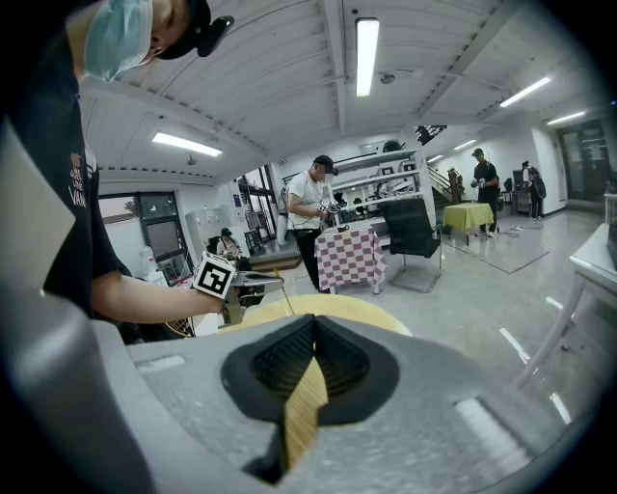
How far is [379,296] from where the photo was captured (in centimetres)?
151.0

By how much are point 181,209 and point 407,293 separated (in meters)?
4.756

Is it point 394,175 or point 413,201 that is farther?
point 394,175

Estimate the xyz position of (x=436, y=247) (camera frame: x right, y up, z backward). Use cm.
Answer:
(131.2, -4.6, -125.6)

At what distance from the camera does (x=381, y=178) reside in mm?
2525

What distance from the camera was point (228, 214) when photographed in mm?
3703

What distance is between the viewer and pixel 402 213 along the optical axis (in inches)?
51.07

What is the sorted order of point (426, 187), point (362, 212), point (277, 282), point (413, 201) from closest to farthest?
point (277, 282)
point (413, 201)
point (426, 187)
point (362, 212)

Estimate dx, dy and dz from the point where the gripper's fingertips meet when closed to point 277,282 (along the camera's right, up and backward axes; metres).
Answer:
(-0.073, -0.040, -0.229)

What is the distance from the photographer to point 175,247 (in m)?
2.954

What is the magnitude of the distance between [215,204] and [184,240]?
4.604 ft

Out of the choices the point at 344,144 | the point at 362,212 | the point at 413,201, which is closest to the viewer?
the point at 413,201

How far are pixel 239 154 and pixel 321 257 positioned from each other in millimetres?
3303

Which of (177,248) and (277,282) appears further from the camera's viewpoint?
(177,248)

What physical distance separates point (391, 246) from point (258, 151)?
337.4 cm

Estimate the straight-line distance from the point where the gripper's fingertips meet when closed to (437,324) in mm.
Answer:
1472

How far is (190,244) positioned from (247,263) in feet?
5.930

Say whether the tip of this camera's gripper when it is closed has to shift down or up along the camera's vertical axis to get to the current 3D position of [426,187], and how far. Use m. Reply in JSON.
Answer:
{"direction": "up", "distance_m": 1.203}

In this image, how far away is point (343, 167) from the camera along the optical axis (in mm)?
2801

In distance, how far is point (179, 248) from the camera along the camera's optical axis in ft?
10.033

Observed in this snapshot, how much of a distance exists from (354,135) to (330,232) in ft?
9.215

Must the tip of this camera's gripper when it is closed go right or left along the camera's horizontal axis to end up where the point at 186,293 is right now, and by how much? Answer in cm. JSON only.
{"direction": "left", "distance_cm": 24.7}

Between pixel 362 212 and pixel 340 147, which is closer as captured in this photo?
pixel 340 147

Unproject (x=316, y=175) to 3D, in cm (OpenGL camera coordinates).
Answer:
(6.2, 74.0, -150.3)

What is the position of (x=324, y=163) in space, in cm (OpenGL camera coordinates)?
(14.3, 84.8, -143.9)

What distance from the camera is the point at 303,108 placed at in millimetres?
2071

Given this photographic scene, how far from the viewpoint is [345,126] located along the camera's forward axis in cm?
281.4
